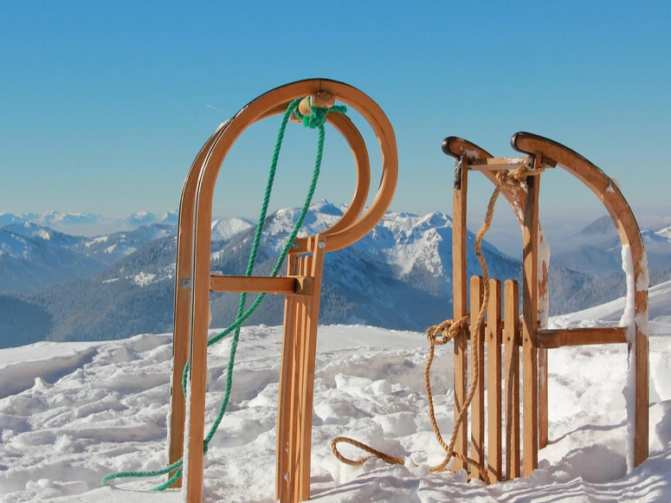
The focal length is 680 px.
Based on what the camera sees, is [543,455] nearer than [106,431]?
Yes

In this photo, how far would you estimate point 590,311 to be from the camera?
37.1 feet

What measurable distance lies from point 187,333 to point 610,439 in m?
2.30

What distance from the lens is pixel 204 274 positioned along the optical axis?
2996 millimetres

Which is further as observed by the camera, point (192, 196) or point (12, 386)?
point (12, 386)

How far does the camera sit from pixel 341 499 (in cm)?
309

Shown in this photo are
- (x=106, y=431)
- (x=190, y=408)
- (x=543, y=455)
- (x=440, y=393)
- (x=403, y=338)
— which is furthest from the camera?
(x=403, y=338)

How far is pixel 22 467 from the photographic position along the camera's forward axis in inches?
156

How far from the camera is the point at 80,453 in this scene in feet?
14.3

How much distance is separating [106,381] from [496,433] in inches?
152

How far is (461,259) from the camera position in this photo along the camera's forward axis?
3542mm

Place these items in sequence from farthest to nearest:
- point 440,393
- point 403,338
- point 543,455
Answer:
point 403,338 → point 440,393 → point 543,455

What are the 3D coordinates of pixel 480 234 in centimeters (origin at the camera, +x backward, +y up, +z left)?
(-359, 9, -76)

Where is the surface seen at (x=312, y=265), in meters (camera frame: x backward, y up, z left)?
(-3.21, -0.07, 0.11)

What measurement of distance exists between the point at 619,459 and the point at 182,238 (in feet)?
8.23

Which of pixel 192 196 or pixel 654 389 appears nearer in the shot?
pixel 192 196

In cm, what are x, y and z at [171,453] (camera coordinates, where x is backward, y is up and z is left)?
(-348, -105, 85)

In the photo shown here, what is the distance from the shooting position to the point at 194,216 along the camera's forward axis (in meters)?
3.03

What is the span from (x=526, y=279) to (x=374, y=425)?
1.64 meters

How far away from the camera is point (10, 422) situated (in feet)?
16.2

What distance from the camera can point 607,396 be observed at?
492 cm

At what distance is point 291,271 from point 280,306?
45.7 meters

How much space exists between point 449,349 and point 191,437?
4668mm
